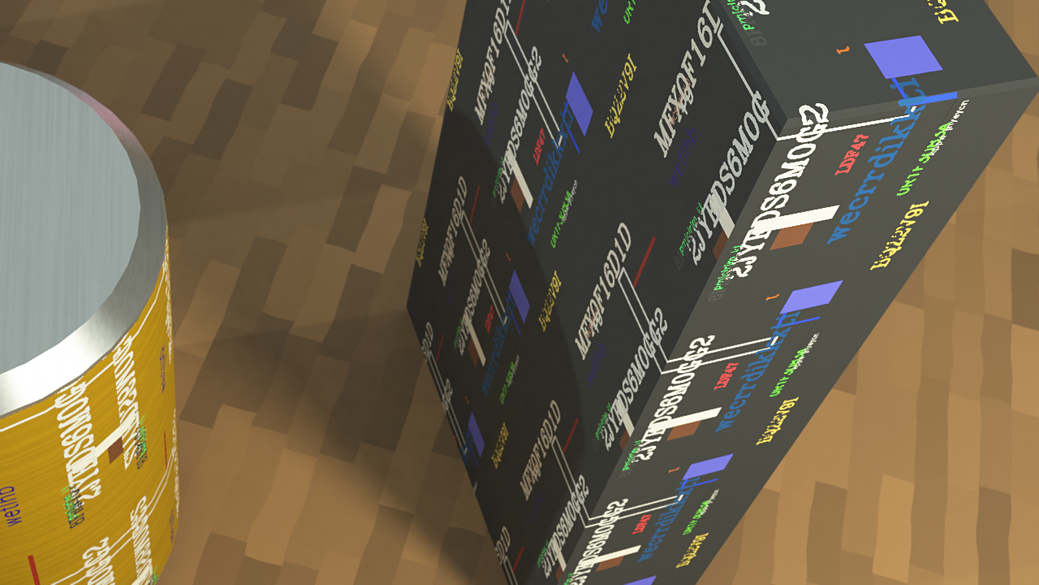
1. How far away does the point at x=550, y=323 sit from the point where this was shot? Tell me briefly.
Close to 260 mm.
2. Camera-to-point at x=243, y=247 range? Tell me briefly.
The point at x=243, y=247 sits about 357 mm away.
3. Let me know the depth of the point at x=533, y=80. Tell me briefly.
About 245 mm.
